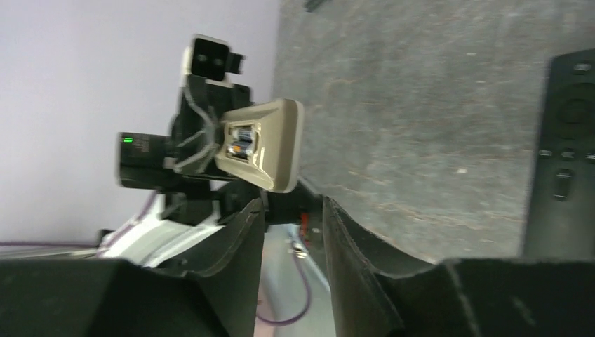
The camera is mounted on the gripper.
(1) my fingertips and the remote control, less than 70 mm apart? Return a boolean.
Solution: false
